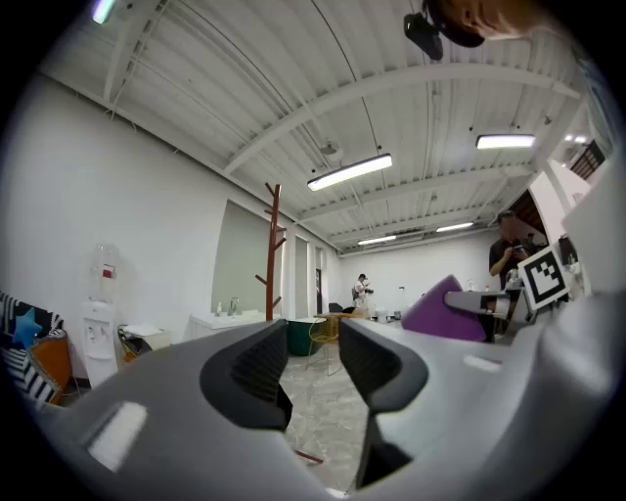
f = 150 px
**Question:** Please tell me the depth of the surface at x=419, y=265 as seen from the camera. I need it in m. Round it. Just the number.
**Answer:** 4.1

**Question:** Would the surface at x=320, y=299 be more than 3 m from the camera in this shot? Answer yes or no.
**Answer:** Yes

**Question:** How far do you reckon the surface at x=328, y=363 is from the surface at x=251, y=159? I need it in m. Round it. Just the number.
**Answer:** 3.1

